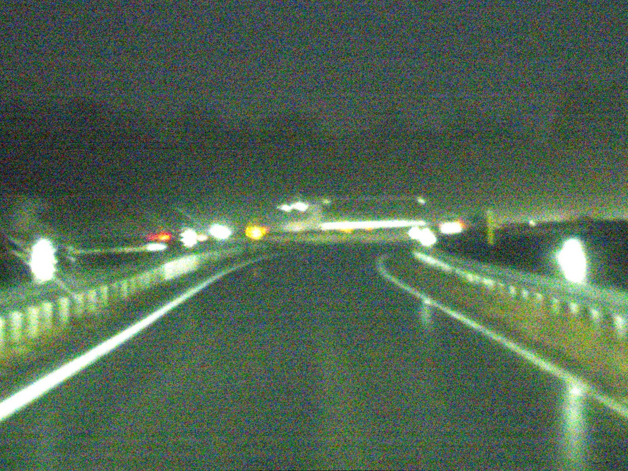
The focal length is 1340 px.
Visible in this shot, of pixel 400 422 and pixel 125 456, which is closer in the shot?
pixel 125 456

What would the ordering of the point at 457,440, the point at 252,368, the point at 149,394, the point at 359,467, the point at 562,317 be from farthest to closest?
the point at 562,317
the point at 252,368
the point at 149,394
the point at 457,440
the point at 359,467

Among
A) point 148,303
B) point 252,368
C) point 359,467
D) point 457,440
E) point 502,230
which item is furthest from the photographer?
point 502,230

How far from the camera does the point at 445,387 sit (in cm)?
1293

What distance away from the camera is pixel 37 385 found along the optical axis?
12047 mm

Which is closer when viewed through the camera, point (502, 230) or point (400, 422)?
point (400, 422)

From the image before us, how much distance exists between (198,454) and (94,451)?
728mm

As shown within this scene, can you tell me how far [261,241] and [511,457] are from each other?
176 ft

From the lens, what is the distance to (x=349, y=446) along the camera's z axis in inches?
368

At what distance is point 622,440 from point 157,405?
13.2 feet

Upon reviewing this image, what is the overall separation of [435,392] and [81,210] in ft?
24.1

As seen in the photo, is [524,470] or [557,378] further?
[557,378]

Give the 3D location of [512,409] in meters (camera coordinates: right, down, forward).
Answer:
(1.68, 1.46, 11.38)

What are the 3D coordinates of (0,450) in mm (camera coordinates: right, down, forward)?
(-2201, 1496, 9452)

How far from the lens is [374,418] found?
10.8 metres

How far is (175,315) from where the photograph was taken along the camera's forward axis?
22857 mm

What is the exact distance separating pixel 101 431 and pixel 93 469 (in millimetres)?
1769

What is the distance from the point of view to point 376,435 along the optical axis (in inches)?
395

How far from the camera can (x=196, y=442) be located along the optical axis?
9.73m

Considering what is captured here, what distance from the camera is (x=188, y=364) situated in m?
14.9

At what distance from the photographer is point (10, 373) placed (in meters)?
13.9

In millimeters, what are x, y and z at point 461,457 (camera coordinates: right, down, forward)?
(992, 1484, 9060)

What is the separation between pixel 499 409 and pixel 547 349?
602cm
